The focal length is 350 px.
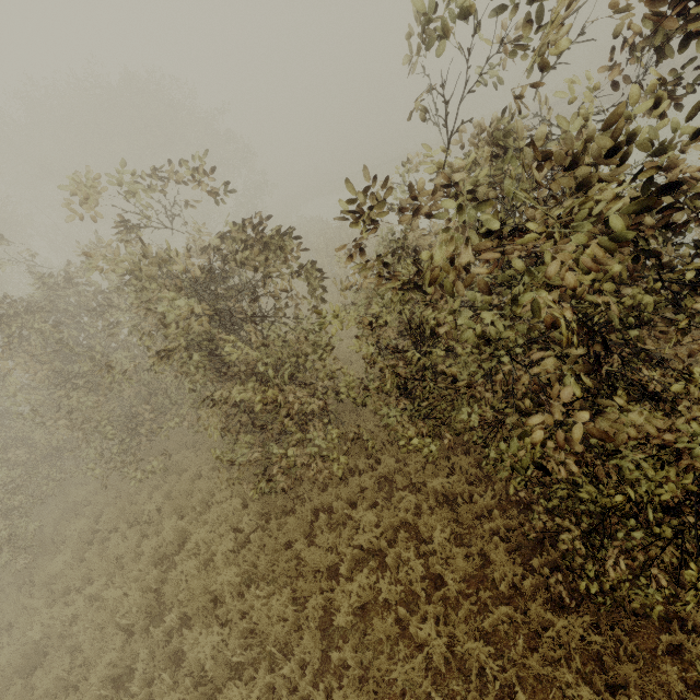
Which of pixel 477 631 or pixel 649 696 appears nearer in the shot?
pixel 649 696

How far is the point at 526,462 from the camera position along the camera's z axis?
8.74ft

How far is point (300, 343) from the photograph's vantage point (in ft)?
21.6

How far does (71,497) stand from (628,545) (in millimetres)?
14361

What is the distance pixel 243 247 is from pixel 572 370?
15.9ft

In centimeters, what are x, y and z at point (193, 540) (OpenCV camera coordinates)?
(-361, 439, 805)

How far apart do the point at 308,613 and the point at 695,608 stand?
18.6ft

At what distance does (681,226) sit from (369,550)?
6873 millimetres

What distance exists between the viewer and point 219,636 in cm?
629

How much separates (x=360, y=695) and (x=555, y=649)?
284 centimetres

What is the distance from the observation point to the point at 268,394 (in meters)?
5.65

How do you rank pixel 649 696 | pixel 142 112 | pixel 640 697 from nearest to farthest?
1. pixel 649 696
2. pixel 640 697
3. pixel 142 112

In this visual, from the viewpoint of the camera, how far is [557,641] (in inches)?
189

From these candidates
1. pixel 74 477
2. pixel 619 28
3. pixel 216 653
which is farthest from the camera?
pixel 74 477

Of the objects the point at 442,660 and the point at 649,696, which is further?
the point at 442,660

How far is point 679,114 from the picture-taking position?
21.9 m

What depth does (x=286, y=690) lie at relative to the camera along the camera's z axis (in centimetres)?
544

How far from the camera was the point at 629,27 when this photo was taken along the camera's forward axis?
256 centimetres

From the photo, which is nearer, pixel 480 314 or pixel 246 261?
pixel 480 314

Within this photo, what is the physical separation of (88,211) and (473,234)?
202 inches

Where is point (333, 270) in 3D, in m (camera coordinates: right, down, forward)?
(-0.95, -4.43, 19.55)
